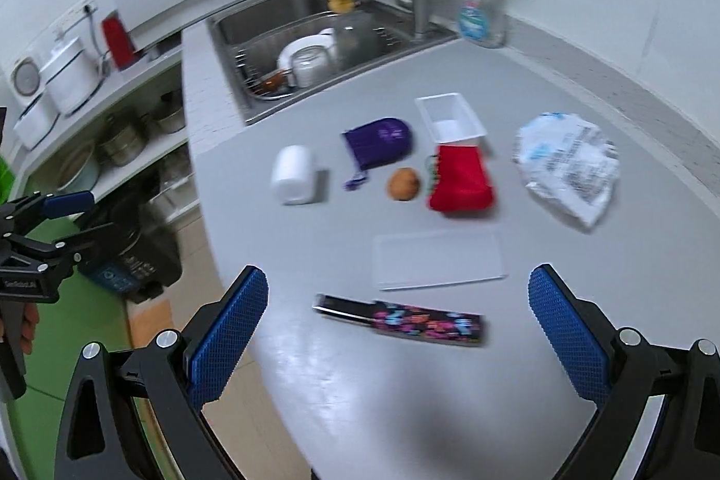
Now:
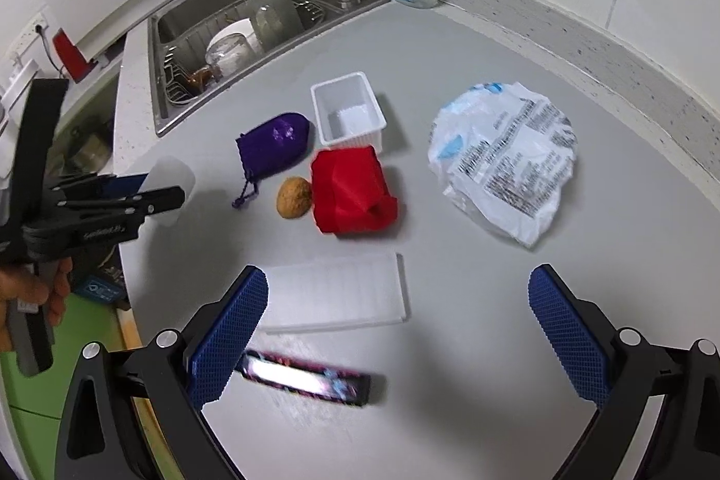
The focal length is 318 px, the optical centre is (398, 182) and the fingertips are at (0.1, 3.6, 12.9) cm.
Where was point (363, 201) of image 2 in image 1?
[481, 183]
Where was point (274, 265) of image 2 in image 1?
[393, 235]
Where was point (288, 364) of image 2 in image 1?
[413, 311]
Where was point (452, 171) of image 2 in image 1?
[537, 169]
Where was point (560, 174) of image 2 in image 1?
[611, 175]
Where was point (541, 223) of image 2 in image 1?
[597, 210]
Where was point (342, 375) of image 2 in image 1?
[463, 316]
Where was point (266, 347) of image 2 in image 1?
[390, 300]
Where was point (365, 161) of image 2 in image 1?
[477, 156]
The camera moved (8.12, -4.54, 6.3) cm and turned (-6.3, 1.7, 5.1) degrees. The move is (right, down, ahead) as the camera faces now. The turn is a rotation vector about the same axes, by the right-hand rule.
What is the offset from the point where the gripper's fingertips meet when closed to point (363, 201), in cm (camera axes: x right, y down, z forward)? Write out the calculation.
Same point in image 1: (481, 183)
Lens distortion: small
With the camera's turn undone = (481, 183) rotated by (6.3, -1.7, -5.1) degrees = (470, 141)
Disparity in x = 470 - 363 = 107 px
Pixels from centre = 470 - 398 = 72 px
Depth = (focal length · move right - pixels from centre · move ahead) / disparity = (318 · 8.12 - 72 · 6.3) / 107 = (2582.16 - 453.6) / 107 = 2128.56 / 107 = 19.9 cm
Right of the camera = (x - centre x) · depth / focal length = (363 - 398) · 19.9 / 318 = -2.2 cm
Down from the camera = (y - centre y) · depth / focal length = (201 - 182) · 19.9 / 318 = 1.2 cm
Offset = (right, down, depth) - fingertips = (-2.2, 1.2, 19.9) - (0.1, 3.6, 12.9) = (-2.3, -2.4, 7.0) cm
Between the fingers? no
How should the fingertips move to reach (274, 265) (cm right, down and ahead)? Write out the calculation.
Same point in image 1: (393, 235)
Lens distortion: too large to triangulate
Depth ≈ 22.4 cm
Right of the camera ≈ -9.5 cm
Down from the camera ≈ 6.3 cm
Offset = (right, down, depth) - fingertips = (-9.5, 6.3, 22.4) - (0.1, 3.6, 12.9) = (-9.6, 2.7, 9.5) cm
Between the fingers? no
